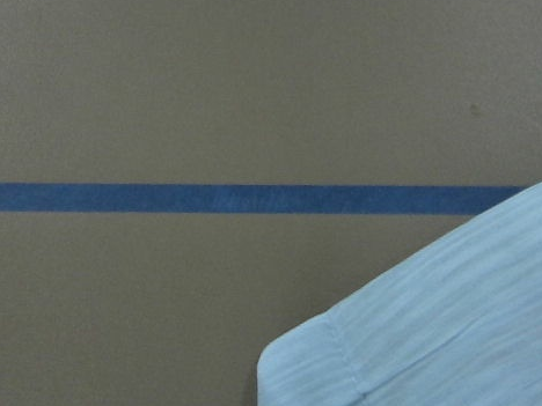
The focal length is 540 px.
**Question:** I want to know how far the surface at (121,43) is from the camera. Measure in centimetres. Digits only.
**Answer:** 19.6

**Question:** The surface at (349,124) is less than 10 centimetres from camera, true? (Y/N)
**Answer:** N

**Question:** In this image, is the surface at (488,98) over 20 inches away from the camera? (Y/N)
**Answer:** N

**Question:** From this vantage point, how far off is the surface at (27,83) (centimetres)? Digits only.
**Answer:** 19.2

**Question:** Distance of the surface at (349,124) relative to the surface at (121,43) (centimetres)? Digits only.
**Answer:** 8.9

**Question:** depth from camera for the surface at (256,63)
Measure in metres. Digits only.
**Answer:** 0.194

